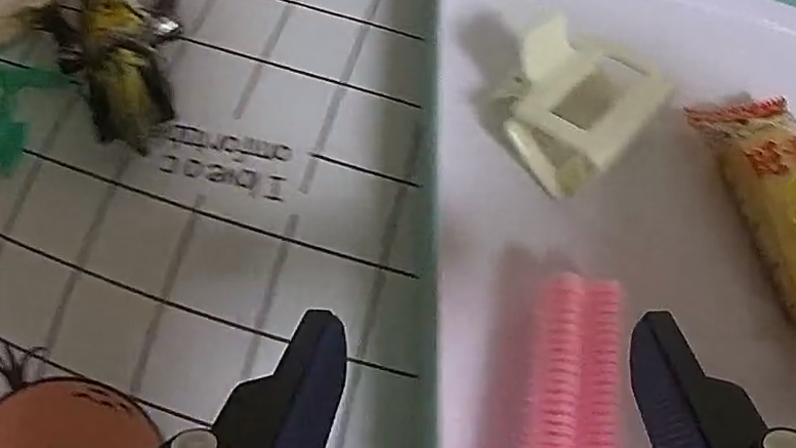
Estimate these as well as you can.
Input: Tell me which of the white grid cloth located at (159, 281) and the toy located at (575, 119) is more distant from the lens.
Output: The farther one is the toy.
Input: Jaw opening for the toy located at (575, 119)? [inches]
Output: Around 1.7in, I'd say.
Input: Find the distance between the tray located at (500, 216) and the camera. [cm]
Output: Somewhere near 19.6cm.
